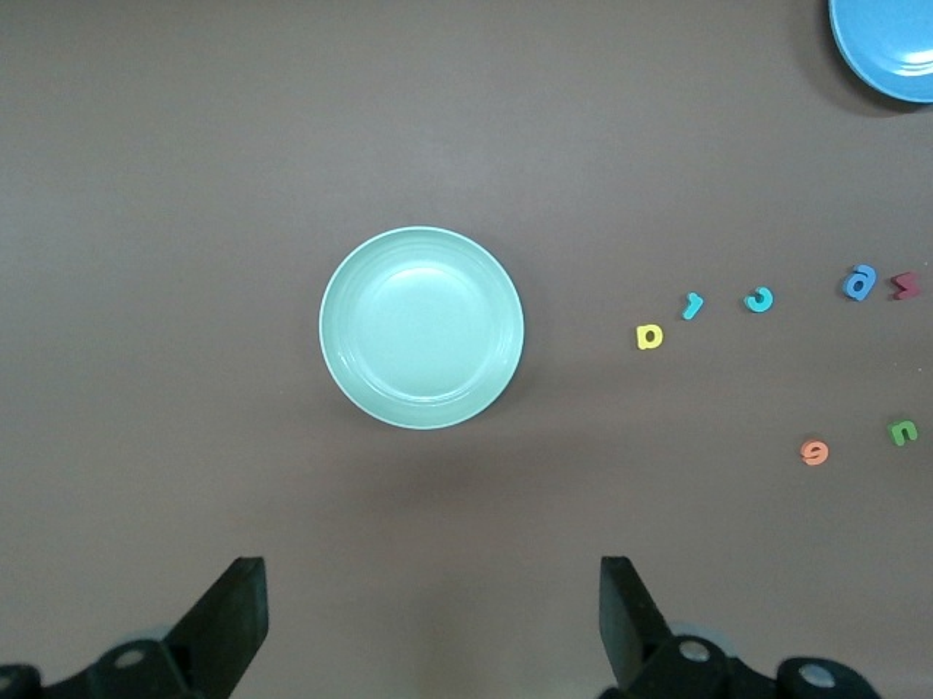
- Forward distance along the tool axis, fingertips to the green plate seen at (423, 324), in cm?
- Approximately 40.6 centimetres.
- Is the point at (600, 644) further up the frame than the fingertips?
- No.
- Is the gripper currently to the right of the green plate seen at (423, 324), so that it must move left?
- Yes
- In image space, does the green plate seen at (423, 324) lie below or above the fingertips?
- Above.
